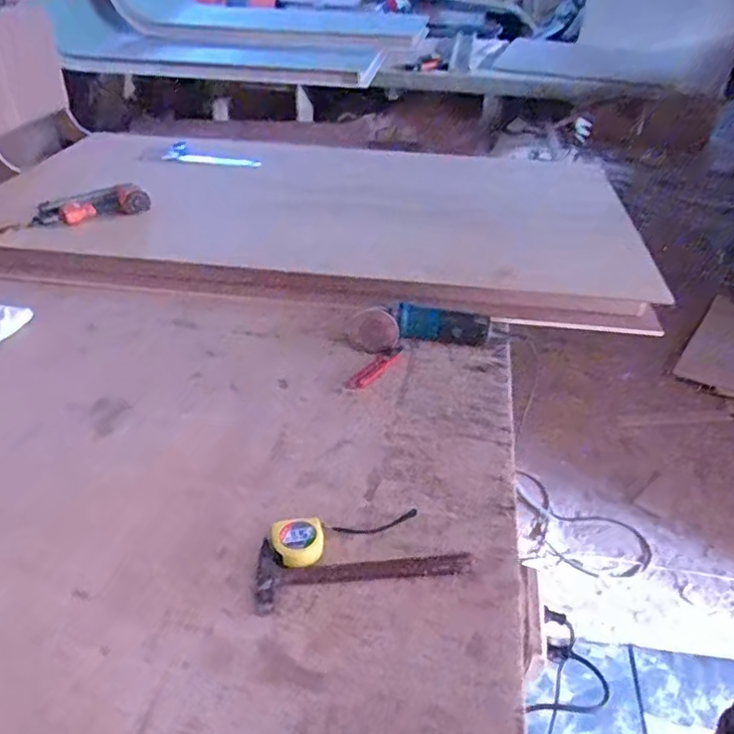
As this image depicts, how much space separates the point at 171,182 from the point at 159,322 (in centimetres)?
72.4

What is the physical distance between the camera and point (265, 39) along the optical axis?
254.2cm

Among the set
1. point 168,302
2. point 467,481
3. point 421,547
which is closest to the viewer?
point 421,547

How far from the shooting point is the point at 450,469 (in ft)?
3.059

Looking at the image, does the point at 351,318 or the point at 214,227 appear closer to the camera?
the point at 351,318

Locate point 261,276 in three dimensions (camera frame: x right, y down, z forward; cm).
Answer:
(-22.6, -19.2, 132.2)

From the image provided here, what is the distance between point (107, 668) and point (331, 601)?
0.837 ft

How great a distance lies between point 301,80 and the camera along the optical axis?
95.51 inches

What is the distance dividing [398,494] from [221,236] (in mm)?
1277

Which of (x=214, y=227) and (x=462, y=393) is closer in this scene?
(x=462, y=393)

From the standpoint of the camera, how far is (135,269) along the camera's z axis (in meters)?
1.314

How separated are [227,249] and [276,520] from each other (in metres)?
1.310

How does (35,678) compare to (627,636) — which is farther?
(627,636)

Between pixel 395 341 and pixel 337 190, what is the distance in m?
0.701

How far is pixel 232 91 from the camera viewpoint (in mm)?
2678

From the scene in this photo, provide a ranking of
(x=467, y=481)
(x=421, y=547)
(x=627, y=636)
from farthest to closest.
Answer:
(x=627, y=636) → (x=467, y=481) → (x=421, y=547)

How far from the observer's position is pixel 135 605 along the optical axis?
2.448ft

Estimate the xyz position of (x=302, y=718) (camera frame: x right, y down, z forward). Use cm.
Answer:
(-6.8, 37.3, 65.6)

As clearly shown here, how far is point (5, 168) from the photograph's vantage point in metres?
1.537

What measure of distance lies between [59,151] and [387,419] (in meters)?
1.225

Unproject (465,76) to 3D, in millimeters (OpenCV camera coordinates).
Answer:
(397, -1166, 2481)

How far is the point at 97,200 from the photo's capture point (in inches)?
51.27

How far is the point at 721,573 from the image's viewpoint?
1.699 metres
